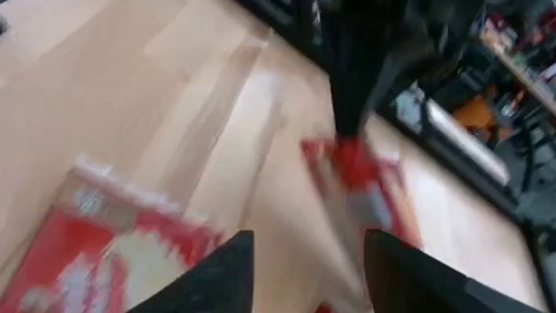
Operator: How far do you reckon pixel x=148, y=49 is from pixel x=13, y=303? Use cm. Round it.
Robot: 23 cm
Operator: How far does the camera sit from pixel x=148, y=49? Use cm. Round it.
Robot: 34 cm
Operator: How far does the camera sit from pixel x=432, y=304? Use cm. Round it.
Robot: 7 cm
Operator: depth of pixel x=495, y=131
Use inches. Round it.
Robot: 113 in
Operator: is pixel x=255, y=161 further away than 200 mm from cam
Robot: Yes
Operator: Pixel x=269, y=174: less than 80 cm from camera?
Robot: Yes
